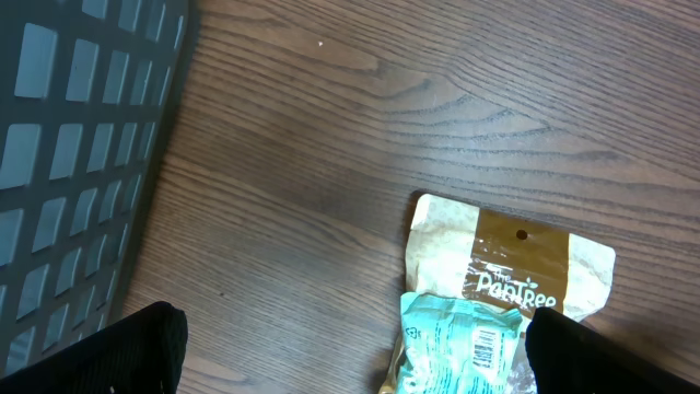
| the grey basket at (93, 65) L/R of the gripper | left |
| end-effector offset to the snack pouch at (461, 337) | right by 7.4 cm, then down by 11.5 cm, then forward by 10.1 cm |
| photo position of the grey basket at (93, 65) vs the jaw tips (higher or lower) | higher |
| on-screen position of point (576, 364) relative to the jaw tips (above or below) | below |
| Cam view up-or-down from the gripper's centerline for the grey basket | up |
